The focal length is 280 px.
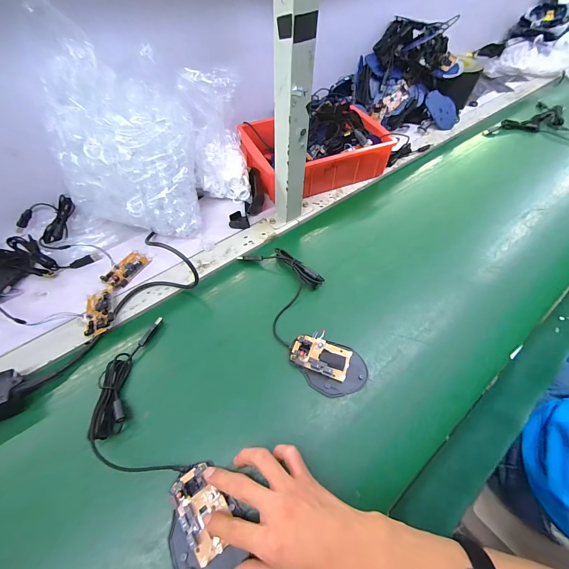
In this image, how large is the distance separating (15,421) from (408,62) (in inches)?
43.09

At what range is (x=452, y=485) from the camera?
0.32 m

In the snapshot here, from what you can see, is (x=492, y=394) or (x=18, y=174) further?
(x=18, y=174)

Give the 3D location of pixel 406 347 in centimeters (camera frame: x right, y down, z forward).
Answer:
(18.1, 9.2, 41.5)

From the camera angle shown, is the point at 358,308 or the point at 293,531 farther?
the point at 358,308

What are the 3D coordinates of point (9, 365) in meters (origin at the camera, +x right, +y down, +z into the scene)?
(-0.427, 0.126, 0.435)

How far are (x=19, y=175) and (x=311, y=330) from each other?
1023mm

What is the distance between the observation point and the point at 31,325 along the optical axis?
1.428ft

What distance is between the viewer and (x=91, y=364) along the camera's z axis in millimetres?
412

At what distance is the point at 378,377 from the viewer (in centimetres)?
38.9

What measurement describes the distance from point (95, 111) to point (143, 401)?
0.41m

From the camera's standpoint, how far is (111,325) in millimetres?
433

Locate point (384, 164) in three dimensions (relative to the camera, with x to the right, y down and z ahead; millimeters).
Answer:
(219, -263, 617)

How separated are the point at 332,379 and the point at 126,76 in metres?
0.52

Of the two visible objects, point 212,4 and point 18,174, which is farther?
point 18,174

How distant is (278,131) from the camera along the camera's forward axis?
1.415ft

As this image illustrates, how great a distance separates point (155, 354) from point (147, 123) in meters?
0.34

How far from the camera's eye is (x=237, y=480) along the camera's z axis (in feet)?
0.94

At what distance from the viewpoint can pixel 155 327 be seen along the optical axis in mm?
428

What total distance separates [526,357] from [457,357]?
0.320 ft

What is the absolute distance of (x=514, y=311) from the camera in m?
0.44

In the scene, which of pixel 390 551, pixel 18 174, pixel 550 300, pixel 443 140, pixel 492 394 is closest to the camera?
pixel 390 551

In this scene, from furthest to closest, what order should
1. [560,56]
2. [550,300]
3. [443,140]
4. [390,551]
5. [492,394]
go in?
[560,56], [443,140], [550,300], [492,394], [390,551]
